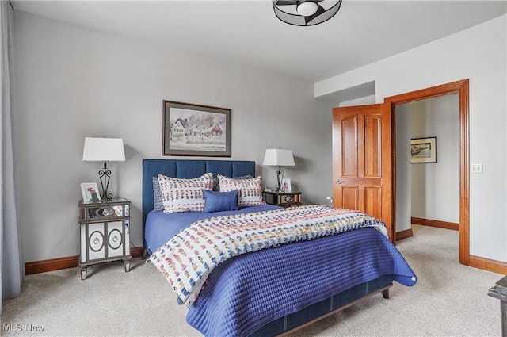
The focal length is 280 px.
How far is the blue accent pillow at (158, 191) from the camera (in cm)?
325.1
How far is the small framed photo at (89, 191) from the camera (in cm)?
300.2
